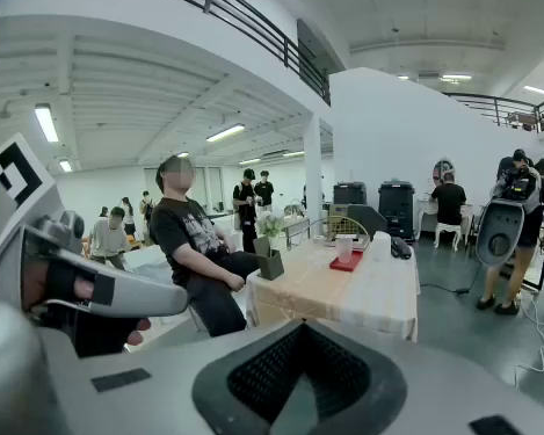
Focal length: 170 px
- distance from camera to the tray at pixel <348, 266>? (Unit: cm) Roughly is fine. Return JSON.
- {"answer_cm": 64}
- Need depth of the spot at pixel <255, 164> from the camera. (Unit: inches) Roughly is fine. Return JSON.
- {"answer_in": 209}
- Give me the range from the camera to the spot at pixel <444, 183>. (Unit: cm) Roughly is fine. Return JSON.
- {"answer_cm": 193}
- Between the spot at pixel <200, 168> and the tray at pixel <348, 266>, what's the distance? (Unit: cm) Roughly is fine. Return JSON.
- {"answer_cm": 558}
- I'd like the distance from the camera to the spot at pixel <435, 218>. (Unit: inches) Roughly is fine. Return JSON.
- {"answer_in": 91}
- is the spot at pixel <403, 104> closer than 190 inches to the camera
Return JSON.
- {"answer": true}
